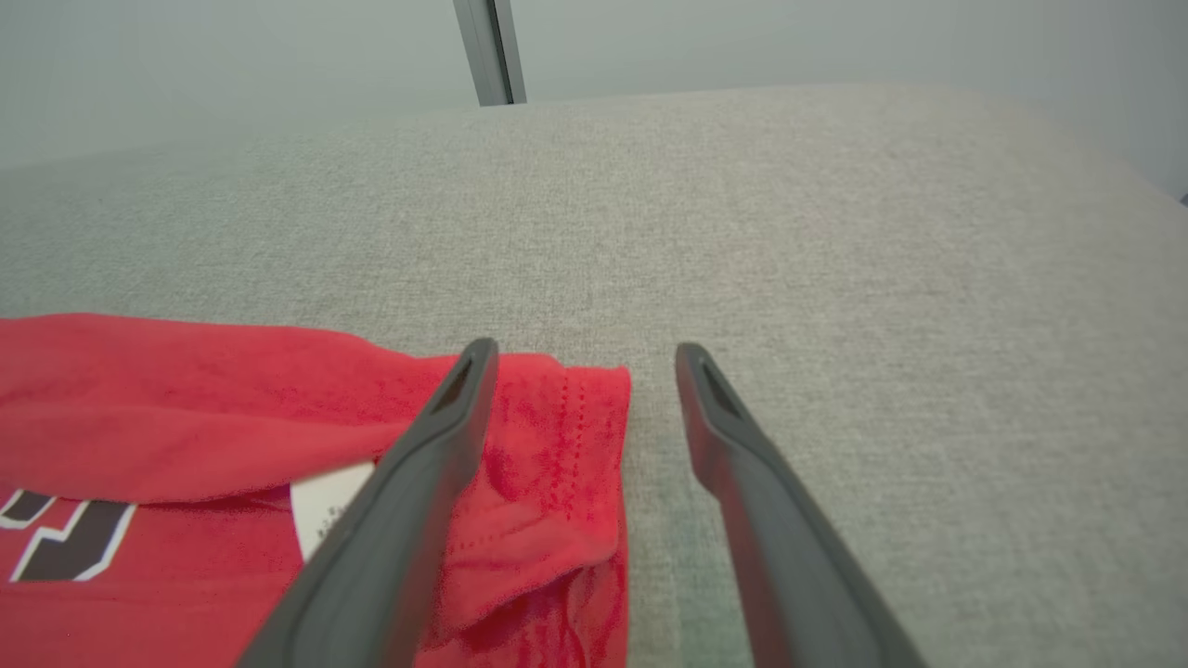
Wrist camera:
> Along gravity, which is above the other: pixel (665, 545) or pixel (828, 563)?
It's pixel (828, 563).
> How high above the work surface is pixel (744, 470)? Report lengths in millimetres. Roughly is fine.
It's 47 mm up.
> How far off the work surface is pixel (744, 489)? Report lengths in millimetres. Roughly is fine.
Its height is 47 mm.
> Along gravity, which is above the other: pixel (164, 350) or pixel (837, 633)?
Pixel (837, 633) is higher.
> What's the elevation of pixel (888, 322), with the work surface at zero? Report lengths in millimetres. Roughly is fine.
Its height is 0 mm.
